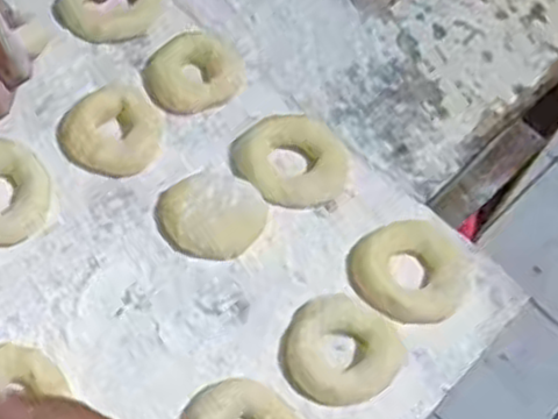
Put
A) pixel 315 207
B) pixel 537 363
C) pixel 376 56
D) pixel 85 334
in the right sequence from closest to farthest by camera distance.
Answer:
1. pixel 85 334
2. pixel 315 207
3. pixel 376 56
4. pixel 537 363

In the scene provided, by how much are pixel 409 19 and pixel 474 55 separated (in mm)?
67

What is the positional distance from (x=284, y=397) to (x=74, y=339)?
142 mm

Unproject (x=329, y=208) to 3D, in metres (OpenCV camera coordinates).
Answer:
(0.036, 0.000, 0.658)

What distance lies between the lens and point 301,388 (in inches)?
22.72

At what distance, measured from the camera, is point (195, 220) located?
60.9 cm

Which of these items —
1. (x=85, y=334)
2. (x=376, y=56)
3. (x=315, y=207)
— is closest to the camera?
(x=85, y=334)

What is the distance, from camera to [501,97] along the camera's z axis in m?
0.806

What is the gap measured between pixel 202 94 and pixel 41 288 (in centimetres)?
20.3

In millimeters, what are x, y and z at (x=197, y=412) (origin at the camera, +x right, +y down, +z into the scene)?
(-52, 129, 551)

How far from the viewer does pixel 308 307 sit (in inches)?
24.09

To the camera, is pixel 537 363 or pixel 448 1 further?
pixel 537 363

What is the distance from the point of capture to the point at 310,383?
0.579 m

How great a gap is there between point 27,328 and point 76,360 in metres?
0.039

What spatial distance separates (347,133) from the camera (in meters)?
0.754

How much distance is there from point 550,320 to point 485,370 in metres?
0.164

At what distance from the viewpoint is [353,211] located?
0.662 meters

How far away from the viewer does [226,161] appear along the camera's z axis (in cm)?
66.4

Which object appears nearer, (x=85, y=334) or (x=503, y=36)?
(x=85, y=334)

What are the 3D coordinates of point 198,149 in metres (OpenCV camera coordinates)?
(-0.062, -0.045, 0.666)

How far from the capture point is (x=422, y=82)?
31.62 inches

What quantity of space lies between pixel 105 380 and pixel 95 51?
27.6 cm
